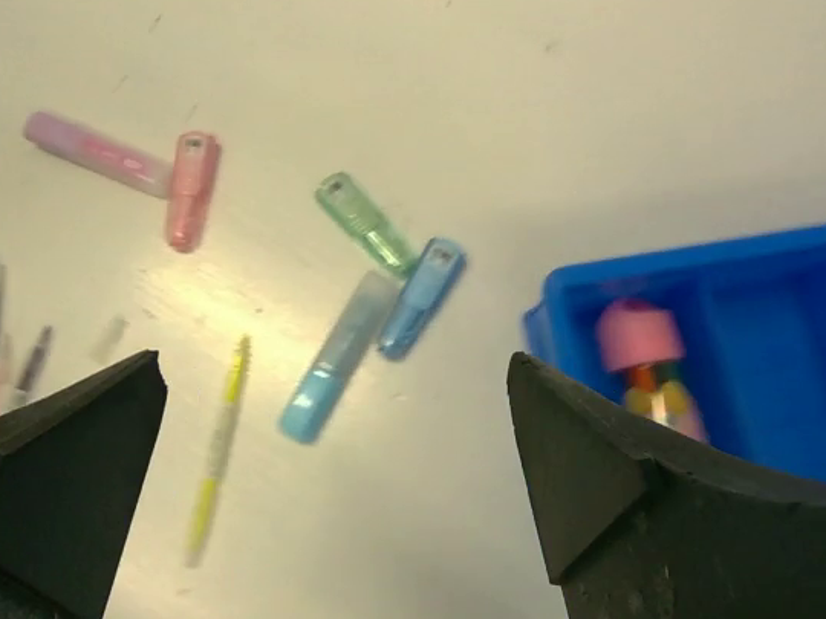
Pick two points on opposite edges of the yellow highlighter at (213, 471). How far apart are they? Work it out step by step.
True size: about 14.6 cm
Edge pixels: (189, 566), (247, 337)
Size in the image = sqrt((247 - 189)^2 + (566 - 337)^2) = 236 px
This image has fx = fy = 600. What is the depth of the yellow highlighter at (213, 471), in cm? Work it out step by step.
Depth = focal length * true size / size in the image = 600 * 14.6 / 236 = 37.1 cm
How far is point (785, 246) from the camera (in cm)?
30.2
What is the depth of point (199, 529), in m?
0.37
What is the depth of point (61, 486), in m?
0.10
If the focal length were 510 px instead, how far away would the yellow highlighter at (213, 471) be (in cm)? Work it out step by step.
Depth = focal length * true size / size in the image = 510 * 14.6 / 236 = 31.6 cm
